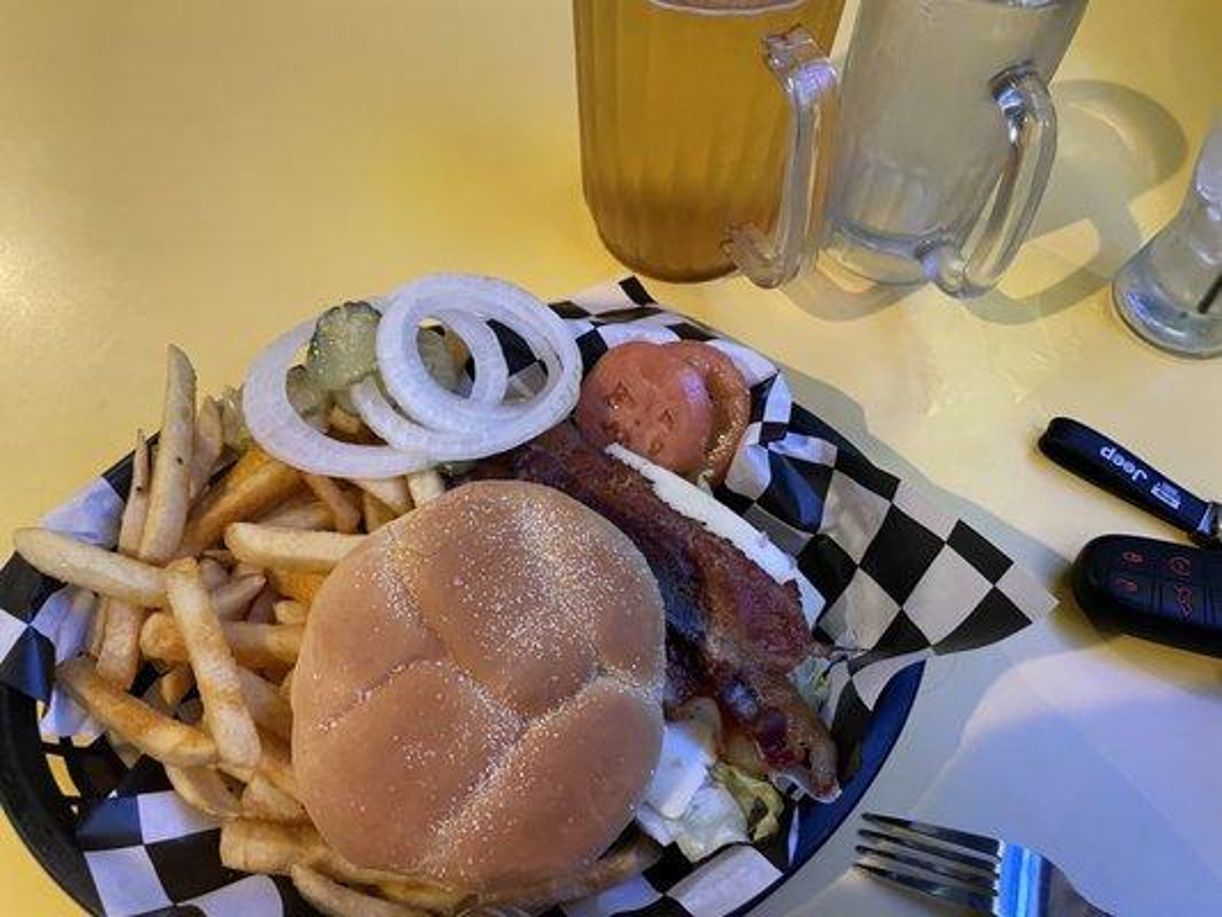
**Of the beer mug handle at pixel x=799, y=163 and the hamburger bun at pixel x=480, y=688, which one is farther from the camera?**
The beer mug handle sits farther back.

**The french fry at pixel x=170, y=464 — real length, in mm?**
Estimated 68 mm.

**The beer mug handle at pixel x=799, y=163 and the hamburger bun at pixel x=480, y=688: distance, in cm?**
About 21.5 cm apart.

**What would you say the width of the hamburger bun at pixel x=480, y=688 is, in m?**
0.110 m or so.

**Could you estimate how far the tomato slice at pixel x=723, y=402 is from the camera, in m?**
Around 0.632 m.

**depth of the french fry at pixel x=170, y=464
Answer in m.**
The camera is 0.590 m from the french fry at pixel x=170, y=464.

